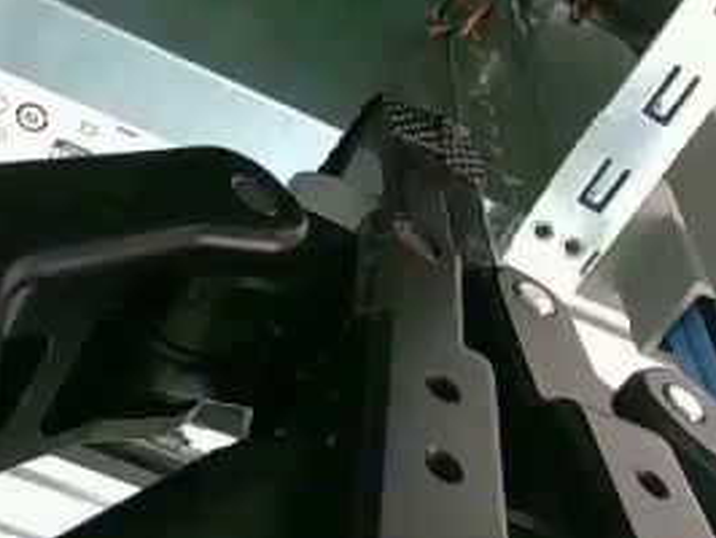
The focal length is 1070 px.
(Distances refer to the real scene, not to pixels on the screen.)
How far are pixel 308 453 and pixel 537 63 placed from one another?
201 mm

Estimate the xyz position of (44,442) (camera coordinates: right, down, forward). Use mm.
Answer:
(-30, 16, 100)

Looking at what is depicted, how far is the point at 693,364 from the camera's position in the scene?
37.1 centimetres

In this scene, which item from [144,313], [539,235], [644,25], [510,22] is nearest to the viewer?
[144,313]

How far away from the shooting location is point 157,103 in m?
0.214

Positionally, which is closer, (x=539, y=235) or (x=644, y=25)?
(x=644, y=25)

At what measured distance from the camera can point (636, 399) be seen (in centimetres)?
12.2

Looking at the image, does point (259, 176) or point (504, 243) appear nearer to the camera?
point (259, 176)

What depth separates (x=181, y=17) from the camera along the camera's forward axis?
222mm

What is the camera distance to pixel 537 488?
10.6 centimetres

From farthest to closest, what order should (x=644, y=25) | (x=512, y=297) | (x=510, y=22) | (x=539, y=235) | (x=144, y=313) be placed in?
(x=510, y=22) > (x=539, y=235) > (x=644, y=25) > (x=512, y=297) > (x=144, y=313)

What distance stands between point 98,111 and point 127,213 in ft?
0.395

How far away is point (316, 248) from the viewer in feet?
0.397

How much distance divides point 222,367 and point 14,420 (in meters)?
0.025

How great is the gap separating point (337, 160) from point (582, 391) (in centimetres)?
6.2

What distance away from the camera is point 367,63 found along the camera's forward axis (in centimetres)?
24.8

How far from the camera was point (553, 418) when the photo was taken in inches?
4.23

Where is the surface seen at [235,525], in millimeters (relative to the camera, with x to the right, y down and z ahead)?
(-9, 20, 83)

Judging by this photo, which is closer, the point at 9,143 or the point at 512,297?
the point at 512,297

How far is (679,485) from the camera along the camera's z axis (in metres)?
0.101

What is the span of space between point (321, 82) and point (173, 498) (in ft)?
0.515

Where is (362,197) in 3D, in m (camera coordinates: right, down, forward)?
(0.001, -0.010, 0.142)
